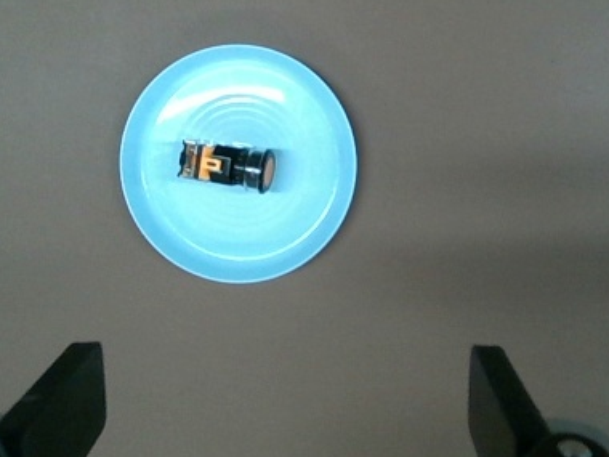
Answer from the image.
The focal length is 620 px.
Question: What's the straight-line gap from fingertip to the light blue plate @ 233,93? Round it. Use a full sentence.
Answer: The gap between the jaw tips and the light blue plate @ 233,93 is about 0.35 meters.

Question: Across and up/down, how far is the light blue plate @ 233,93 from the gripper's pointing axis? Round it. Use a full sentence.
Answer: To line the gripper up with the light blue plate @ 233,93 in its own frame, it should move 0.06 meters to the left and 0.07 meters up.

